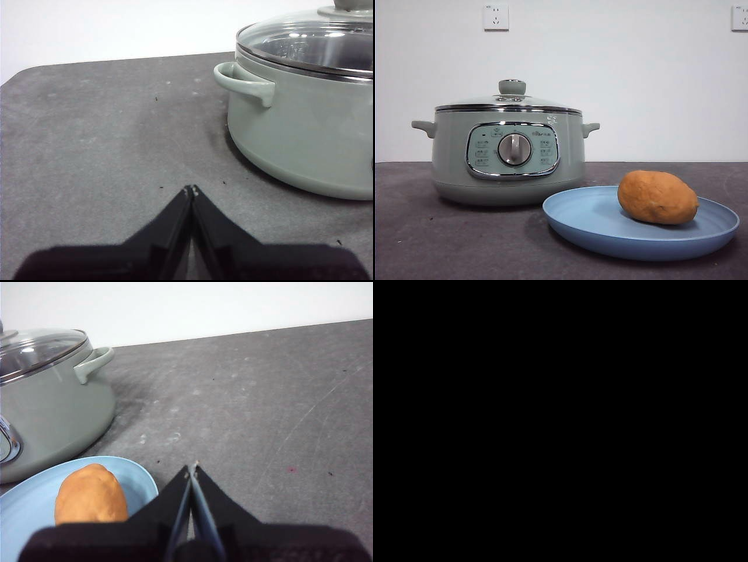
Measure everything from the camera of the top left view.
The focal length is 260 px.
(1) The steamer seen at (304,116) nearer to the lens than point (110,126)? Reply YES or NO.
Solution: YES
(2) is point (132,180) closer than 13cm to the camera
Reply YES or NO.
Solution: NO
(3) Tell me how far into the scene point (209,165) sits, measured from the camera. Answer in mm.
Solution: 332mm
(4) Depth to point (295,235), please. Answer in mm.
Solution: 243mm
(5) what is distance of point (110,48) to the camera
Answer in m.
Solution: 0.726m
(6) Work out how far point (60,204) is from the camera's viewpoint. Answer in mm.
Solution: 284mm
